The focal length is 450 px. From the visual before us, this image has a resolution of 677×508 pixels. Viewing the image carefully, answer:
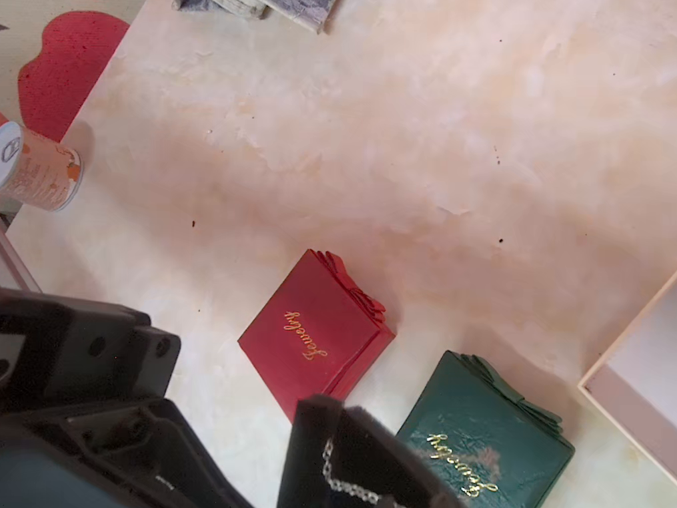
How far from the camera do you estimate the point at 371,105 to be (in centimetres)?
37.9

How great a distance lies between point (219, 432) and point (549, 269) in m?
0.279

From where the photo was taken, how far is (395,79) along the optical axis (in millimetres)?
374

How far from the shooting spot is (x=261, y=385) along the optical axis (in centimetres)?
36.3

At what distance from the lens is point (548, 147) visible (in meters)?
0.289

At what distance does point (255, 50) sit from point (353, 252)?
24.4 centimetres

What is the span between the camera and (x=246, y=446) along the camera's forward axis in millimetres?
355

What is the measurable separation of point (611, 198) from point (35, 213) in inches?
24.80

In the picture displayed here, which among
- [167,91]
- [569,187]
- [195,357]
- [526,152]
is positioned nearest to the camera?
[569,187]

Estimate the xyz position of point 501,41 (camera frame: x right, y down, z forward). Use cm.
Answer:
(12.5, -15.0, 33.0)

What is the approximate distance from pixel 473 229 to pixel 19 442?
0.847 ft

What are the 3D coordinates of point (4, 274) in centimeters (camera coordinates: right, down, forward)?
(-38.5, 2.4, 59.6)

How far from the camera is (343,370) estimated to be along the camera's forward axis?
0.946 feet

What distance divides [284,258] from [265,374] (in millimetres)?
100

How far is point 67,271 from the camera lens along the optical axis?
538 mm

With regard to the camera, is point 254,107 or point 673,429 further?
point 254,107

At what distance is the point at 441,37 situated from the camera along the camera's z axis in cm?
36.0

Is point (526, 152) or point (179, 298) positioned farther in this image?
point (179, 298)

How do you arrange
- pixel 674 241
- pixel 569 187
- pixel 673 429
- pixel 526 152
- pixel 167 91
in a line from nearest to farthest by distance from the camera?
1. pixel 673 429
2. pixel 674 241
3. pixel 569 187
4. pixel 526 152
5. pixel 167 91

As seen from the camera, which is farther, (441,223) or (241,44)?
(241,44)

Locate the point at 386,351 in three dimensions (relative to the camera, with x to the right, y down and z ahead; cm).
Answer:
(3.6, 6.4, 31.3)

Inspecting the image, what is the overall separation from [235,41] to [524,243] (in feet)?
1.213

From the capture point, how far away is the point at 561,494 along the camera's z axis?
9.18 inches
